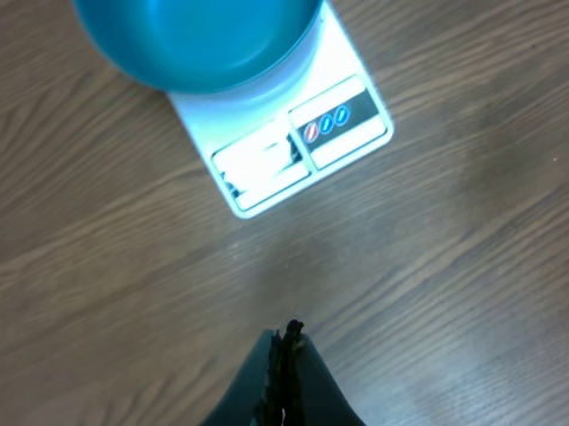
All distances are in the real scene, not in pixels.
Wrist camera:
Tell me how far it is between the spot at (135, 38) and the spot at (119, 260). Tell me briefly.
I'd say 18.8 cm.
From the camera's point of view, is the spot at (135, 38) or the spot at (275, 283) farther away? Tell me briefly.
The spot at (275, 283) is further.
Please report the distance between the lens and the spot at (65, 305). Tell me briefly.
I'd say 35.2 cm.
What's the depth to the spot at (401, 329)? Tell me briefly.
Somewhere near 33.5 cm.
